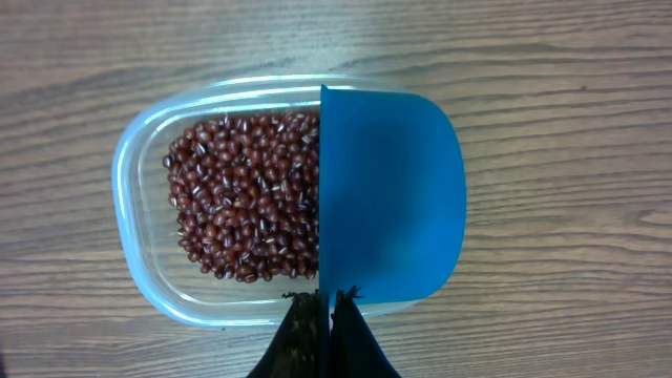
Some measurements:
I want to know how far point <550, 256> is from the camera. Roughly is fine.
Roughly 25 cm from the viewpoint.

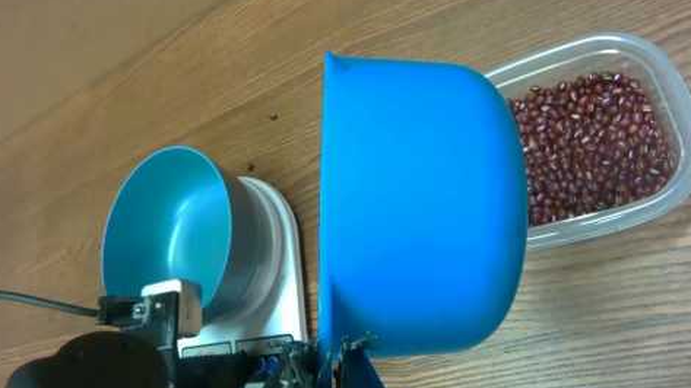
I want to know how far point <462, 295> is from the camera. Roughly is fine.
Roughly 10 cm from the viewpoint.

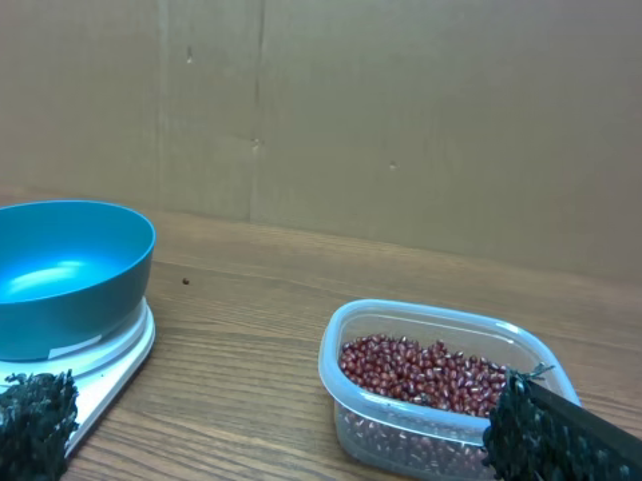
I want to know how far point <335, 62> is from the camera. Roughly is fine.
Roughly 55 cm from the viewpoint.

